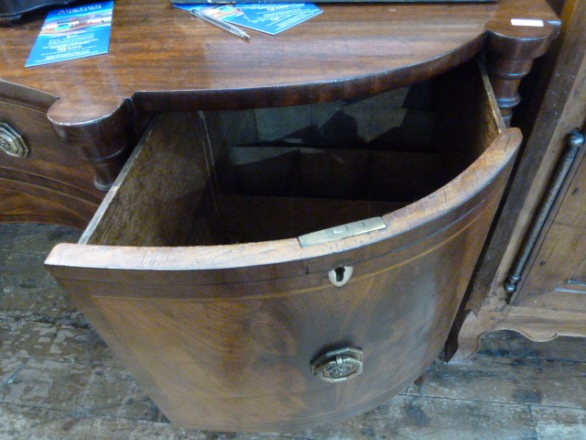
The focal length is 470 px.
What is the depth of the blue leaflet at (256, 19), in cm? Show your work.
Edges: (175, 7), (321, 8)
Real size across the line of sight ≈ 18.8 cm
Size in the image = sqrt((321 - 175)^2 + (8 - 7)^2) = 146 px
Depth = focal length * real size / size in the image = 470 * 18.8 / 146 = 60.5 cm
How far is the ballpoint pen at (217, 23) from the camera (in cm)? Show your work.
Edges: (190, 9), (250, 38)
Real size across the line of sight ≈ 8.2 cm
Size in the image = sqrt((250 - 190)^2 + (38 - 9)^2) = 67 px
Depth = focal length * real size / size in the image = 470 * 8.2 / 67 = 57.5 cm
